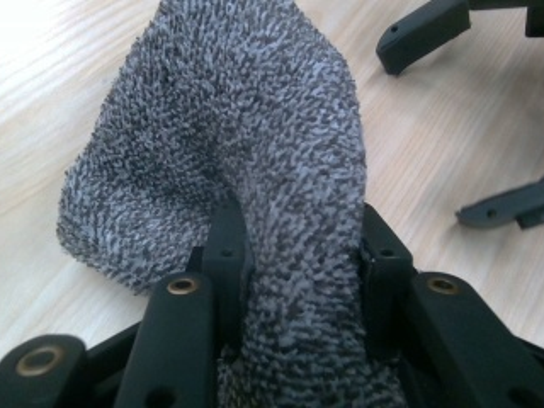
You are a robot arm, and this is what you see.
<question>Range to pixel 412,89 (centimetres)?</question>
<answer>19</answer>
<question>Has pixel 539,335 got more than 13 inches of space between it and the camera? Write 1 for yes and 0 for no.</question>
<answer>0</answer>
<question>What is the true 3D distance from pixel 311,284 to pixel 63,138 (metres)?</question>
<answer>0.12</answer>
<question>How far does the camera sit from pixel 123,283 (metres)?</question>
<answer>0.09</answer>
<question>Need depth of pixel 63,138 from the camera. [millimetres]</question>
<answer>140</answer>
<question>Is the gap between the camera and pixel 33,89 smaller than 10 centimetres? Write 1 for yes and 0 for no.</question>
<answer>0</answer>
